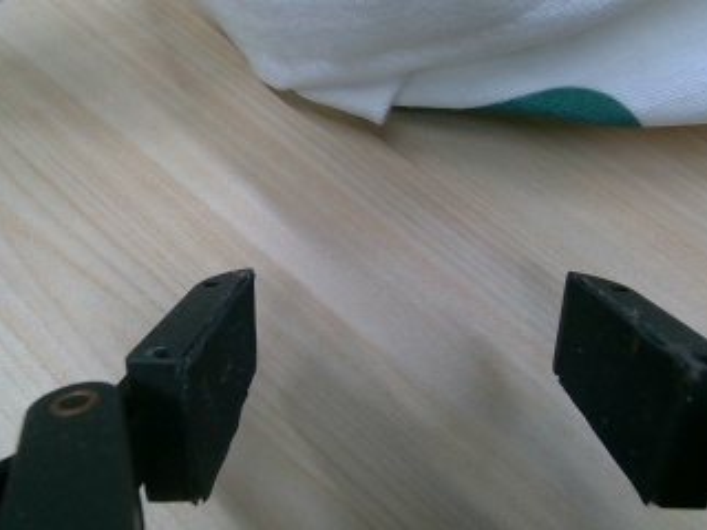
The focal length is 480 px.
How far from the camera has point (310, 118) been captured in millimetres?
139

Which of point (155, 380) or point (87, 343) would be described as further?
point (87, 343)

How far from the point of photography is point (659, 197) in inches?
5.16

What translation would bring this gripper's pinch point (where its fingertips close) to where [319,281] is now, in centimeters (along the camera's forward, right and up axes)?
(1.1, -1.9, 0.2)

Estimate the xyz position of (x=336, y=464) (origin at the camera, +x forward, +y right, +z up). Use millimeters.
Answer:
(109, -4, -45)

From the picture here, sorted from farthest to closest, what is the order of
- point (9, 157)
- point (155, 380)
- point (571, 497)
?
point (9, 157) → point (571, 497) → point (155, 380)

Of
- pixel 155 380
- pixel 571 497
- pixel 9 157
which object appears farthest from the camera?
pixel 9 157

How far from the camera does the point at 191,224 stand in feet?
0.420

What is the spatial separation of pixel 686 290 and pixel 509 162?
5.7 cm

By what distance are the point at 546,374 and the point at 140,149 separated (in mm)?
124

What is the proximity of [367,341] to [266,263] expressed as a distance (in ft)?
0.108

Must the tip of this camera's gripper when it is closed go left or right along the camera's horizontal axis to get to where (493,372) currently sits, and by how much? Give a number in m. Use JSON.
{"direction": "right", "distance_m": 0.024}

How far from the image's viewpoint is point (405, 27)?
10.2 cm

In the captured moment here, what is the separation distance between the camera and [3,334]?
0.118 m

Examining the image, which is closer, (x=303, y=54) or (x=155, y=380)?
(x=155, y=380)

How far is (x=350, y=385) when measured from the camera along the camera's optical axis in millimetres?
115

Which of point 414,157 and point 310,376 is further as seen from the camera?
point 414,157

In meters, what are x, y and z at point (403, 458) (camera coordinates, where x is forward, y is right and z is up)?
(0.109, 0.011, -0.044)

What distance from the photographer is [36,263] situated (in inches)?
4.87

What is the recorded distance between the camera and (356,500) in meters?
0.107

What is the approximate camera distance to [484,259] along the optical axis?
4.97 inches

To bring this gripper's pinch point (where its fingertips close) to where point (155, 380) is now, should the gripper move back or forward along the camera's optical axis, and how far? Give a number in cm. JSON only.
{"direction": "back", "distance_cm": 5.0}

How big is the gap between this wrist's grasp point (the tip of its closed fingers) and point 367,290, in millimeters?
13

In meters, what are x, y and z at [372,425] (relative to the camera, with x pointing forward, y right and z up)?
(0.112, 0.004, -0.037)

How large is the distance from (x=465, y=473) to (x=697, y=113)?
0.102 meters

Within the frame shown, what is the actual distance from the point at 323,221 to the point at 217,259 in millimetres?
29

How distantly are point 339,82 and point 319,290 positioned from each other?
0.053 metres
